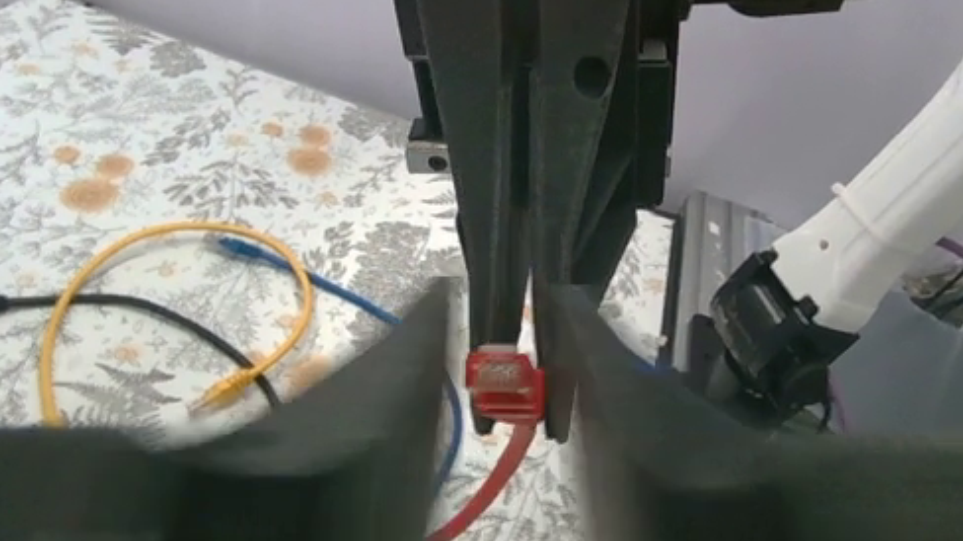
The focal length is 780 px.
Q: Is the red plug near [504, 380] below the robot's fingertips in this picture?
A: Yes.
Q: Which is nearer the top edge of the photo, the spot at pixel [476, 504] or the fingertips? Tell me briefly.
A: The fingertips are closer to the top edge than the spot at pixel [476, 504].
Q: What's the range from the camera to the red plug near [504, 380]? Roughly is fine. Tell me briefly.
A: 6 inches, roughly.
